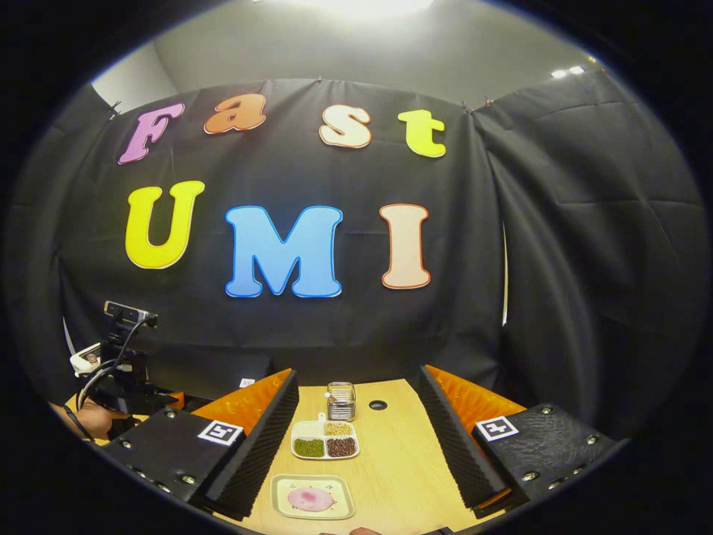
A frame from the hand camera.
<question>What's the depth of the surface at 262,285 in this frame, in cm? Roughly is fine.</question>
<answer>Maybe 64 centimeters.</answer>
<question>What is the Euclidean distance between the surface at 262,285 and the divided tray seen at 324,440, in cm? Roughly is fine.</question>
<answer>51 centimeters</answer>
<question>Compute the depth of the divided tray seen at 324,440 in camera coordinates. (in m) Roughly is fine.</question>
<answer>It's about 0.42 meters away.</answer>
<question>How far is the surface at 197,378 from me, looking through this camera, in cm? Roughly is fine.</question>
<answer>The depth is 39 centimeters.</answer>
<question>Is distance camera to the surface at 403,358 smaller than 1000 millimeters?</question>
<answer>yes</answer>
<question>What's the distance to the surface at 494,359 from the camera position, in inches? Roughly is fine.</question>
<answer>The camera is 27 inches from the surface at 494,359.</answer>
